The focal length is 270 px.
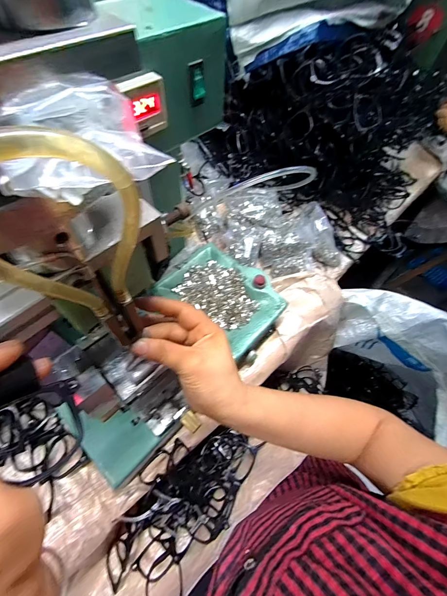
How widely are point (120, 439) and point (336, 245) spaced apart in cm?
57.7

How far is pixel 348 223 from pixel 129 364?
0.69 m

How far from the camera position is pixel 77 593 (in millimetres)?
405

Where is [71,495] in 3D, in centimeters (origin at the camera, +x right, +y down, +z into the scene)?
(-19.8, 25.7, 35.6)

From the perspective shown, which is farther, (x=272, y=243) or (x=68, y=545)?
(x=272, y=243)

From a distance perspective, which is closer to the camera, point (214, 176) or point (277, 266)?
point (277, 266)

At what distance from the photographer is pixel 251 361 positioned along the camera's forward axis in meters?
0.47

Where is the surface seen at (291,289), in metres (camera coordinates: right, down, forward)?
(0.141, -0.018, 0.563)

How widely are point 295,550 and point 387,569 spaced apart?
7.4cm

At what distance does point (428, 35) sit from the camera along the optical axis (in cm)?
57.1

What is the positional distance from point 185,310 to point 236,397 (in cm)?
9.8

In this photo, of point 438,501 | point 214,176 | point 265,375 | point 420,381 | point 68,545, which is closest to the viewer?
point 438,501

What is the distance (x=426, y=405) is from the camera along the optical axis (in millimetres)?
1200

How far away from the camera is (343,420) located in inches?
12.33

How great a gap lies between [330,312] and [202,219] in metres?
0.34

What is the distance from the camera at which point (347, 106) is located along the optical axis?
2.023 ft

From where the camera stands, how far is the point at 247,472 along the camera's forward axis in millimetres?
469

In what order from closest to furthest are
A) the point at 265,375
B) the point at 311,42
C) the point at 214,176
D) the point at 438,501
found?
1. the point at 438,501
2. the point at 265,375
3. the point at 311,42
4. the point at 214,176

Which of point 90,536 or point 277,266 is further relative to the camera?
point 277,266

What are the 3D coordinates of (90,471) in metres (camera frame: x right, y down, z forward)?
(-0.183, 0.239, 0.376)

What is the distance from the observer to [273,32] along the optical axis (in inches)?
20.46

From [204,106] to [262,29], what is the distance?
0.43 meters

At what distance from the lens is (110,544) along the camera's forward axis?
438 mm
